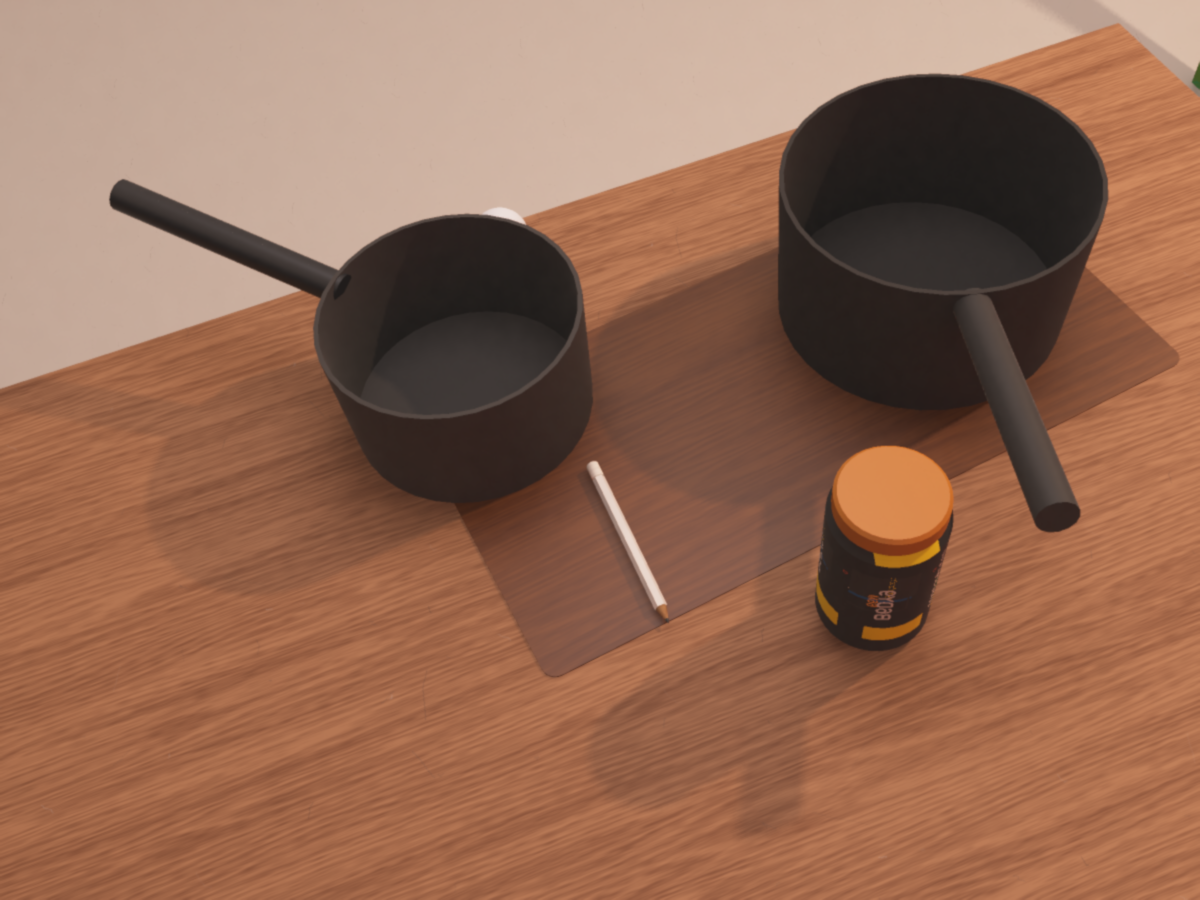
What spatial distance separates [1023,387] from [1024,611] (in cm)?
14.6

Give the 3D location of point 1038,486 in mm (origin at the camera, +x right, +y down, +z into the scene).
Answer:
(214, 18, 591)

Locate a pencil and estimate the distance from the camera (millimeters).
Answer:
(628,540), 749 millimeters

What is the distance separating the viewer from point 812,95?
82.25 inches

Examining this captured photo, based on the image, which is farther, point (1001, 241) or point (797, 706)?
point (1001, 241)

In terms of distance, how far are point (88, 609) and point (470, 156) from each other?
1.448 metres

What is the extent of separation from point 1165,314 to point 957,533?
235 millimetres

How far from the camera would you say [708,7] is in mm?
2258

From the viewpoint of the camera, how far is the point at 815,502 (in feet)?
2.499

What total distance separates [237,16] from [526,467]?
1939mm

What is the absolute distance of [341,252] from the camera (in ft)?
6.460

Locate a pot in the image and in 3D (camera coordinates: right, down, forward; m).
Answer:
(942,225), at (0.250, -0.164, 0.884)

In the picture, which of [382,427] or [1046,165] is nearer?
[382,427]

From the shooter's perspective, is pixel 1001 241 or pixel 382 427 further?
pixel 1001 241

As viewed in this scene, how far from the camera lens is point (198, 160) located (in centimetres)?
213.4

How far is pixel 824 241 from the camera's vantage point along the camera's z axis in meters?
0.885

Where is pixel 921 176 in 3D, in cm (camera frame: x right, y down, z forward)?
(23.4, -19.9, 88.0)

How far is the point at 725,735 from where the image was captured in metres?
0.680

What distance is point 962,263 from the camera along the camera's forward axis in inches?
33.88
